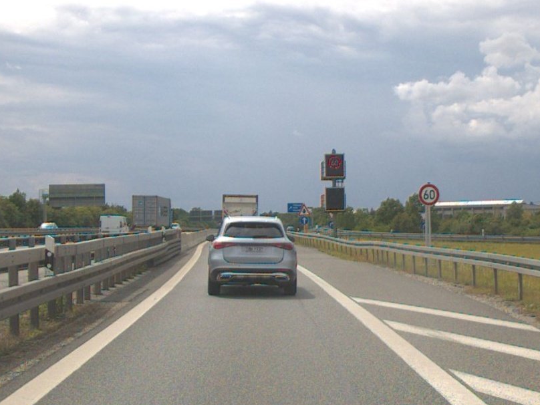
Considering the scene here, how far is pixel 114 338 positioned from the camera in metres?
14.7

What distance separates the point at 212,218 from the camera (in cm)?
6707

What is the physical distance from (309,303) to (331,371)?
965 centimetres

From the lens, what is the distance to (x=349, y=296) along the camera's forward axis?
23.5m

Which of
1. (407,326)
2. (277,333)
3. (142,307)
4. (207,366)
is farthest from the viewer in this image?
(142,307)

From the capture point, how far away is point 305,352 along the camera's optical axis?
510 inches

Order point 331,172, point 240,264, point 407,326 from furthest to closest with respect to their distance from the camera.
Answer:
point 331,172, point 240,264, point 407,326

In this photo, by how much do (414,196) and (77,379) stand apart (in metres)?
28.0

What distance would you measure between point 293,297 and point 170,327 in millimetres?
6257

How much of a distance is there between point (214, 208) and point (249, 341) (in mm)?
52595

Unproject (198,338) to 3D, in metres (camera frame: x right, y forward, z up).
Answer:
(-0.98, 14.62, -1.76)

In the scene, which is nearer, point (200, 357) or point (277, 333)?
point (200, 357)

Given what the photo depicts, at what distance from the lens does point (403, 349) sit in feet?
43.8

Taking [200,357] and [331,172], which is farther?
[331,172]

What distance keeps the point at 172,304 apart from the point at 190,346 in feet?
23.5

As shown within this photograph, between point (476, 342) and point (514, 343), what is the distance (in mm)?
500

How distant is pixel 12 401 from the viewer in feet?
30.7

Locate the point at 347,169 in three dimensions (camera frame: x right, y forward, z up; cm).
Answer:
(551, 7658, 225)

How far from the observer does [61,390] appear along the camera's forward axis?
10.0 m

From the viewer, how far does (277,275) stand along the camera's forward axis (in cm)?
2144

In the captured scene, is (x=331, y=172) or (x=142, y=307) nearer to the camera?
(x=142, y=307)

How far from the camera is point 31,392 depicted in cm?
993

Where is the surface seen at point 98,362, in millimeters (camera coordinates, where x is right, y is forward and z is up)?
(-1939, 12239, -1730)
